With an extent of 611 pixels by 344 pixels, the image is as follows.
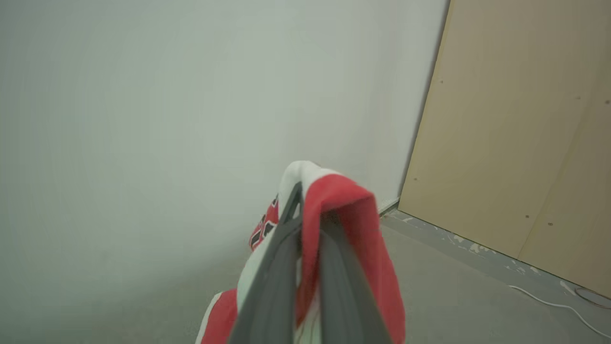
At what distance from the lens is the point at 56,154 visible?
0.32m

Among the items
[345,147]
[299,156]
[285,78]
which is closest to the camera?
[285,78]

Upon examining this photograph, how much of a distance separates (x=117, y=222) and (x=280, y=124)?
0.39m

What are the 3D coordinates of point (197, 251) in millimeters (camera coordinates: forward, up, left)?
(532, -156, 250)

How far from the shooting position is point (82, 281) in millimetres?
383

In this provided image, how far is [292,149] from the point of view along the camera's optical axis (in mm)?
626

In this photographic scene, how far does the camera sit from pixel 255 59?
0.48 m

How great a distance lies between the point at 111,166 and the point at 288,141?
0.37m

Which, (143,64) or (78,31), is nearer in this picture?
(78,31)

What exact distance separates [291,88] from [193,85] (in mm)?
227

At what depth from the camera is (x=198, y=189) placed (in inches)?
19.29

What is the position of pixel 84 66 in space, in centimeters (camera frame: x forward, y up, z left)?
(30.9, 16.6, 31.4)

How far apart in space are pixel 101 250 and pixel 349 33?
2.451ft

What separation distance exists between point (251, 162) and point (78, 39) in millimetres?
351

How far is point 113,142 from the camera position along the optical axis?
1.192ft

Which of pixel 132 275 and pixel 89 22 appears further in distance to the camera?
pixel 132 275

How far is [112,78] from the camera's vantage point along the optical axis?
337 mm

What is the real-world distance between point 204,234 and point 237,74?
357 mm

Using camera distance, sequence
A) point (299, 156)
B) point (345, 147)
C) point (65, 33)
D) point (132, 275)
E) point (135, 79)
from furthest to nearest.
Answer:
1. point (345, 147)
2. point (299, 156)
3. point (132, 275)
4. point (135, 79)
5. point (65, 33)

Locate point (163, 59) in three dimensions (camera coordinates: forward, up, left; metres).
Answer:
(0.373, 0.204, 0.236)

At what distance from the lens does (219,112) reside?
46.9 centimetres

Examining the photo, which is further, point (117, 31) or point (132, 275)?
point (132, 275)

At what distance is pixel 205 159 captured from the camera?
482mm
